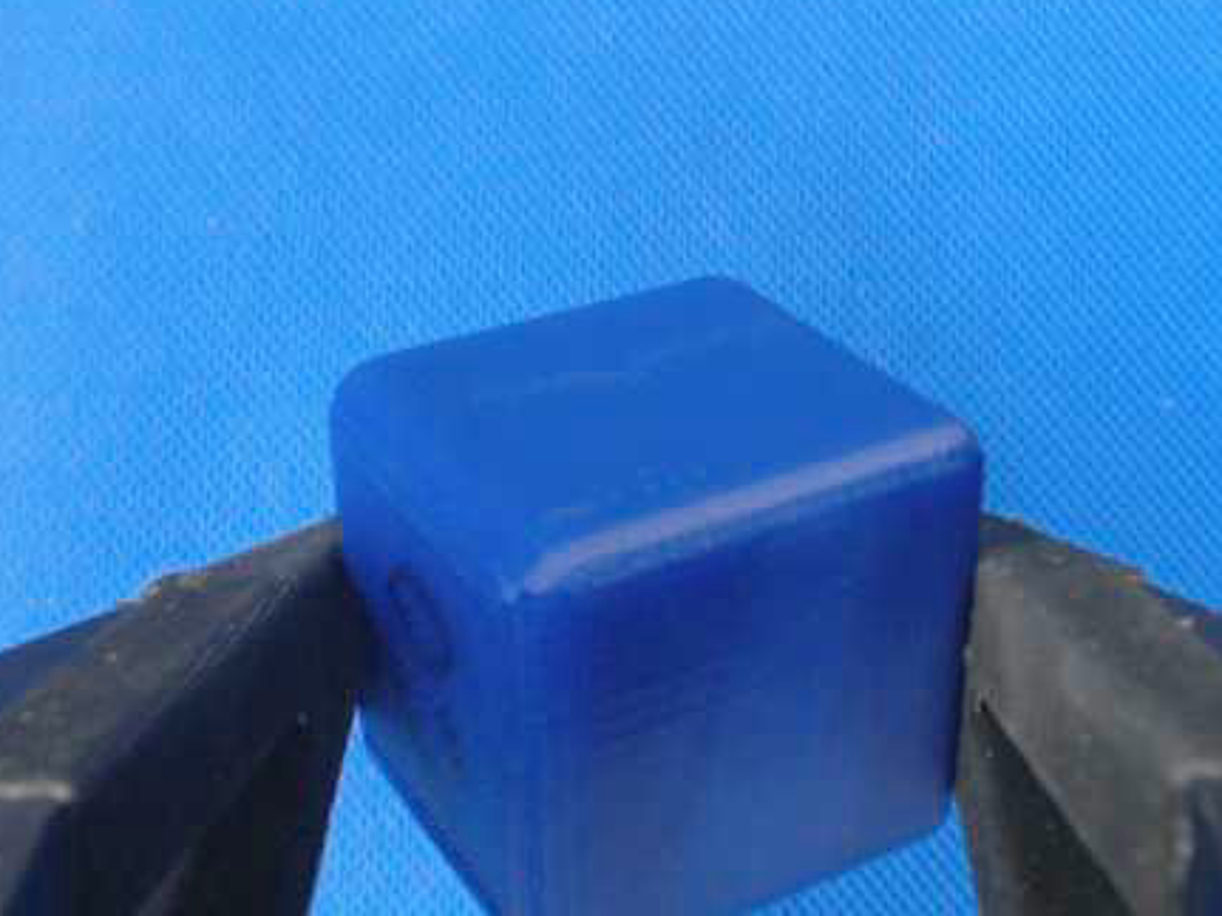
(1) Does the width of the blue block at (656, 616) exceed 3 centimetres? (Y/N)
Solution: Y
